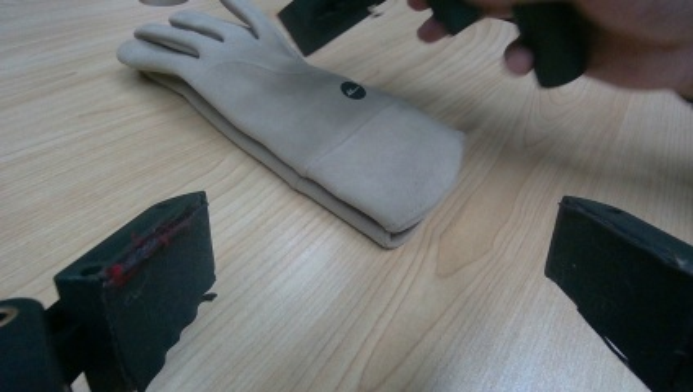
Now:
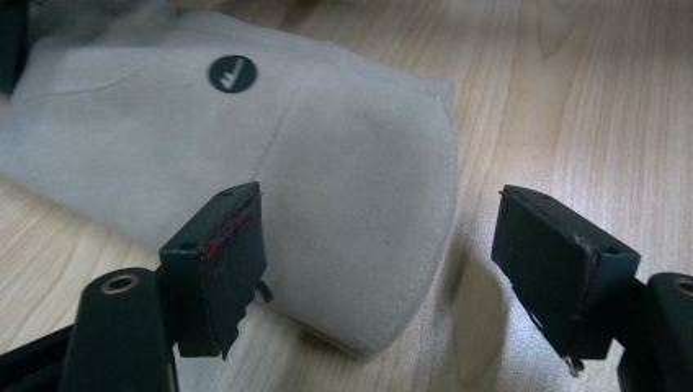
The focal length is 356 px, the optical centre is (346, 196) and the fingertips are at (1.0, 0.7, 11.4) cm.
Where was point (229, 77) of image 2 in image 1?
[351, 91]
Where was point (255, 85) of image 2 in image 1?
[362, 99]
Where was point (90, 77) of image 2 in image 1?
[281, 67]
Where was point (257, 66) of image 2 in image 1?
[366, 92]
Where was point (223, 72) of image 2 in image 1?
[348, 88]
